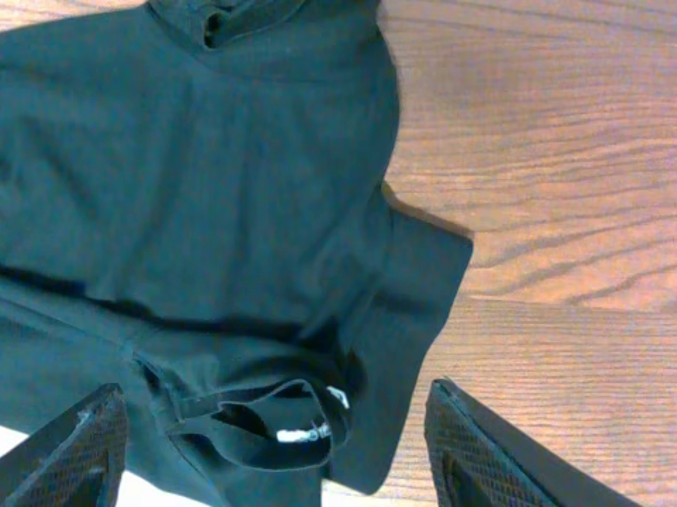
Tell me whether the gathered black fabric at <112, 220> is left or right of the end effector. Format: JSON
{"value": "left"}
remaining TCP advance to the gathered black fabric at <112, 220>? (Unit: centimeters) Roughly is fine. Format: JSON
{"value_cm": 25}
